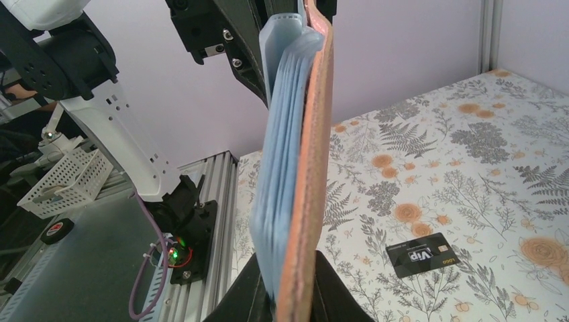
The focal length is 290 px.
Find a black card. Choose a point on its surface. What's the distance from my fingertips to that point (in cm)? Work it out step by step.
Where the fingertips would meet: pixel (291, 266), depth ≈ 9.5 cm
Black card: pixel (423, 254), depth ≈ 41.1 cm
Forward = object depth - fingertip depth = 41.1 - 9.5 = 31.6 cm
Right of the fingertips ≈ 19.6 cm
Down from the fingertips ≈ 9.7 cm
Distance = sqrt(forward^2 + right^2 + down^2) = sqrt(31.6^2 + 19.6^2 + 9.7^2) = 38.4 cm
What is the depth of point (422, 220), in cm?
45.5
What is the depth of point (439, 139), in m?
0.58
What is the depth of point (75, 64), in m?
0.35
